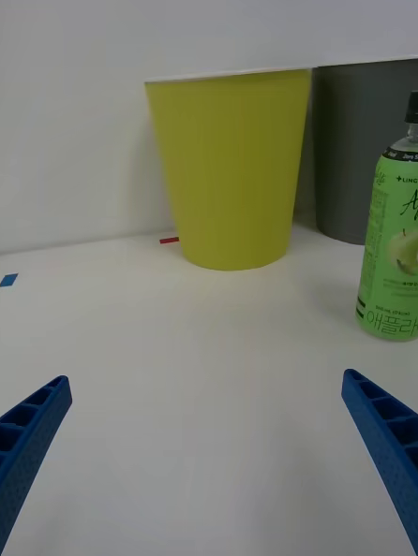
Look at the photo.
The gray bin at x=370, y=150 — depth (meters)? Around 0.447 m.
Which one is closer up, the light green bin at x=231, y=166 or the bottle at x=401, y=222? The bottle.
I want to know how far point x=191, y=400 is from the camera. (Unit: meters) Around 0.292 m.
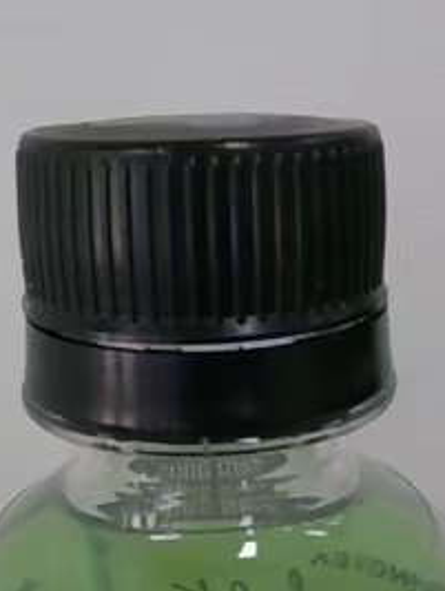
Point x=1, y=457 — depth (meters)? Around 0.292 m.
Which one is closer up, point x=5, y=107 or point x=404, y=293? Point x=5, y=107.
I want to know how far point x=435, y=406 is from the camera. (Unit: meters) Around 0.369 m.
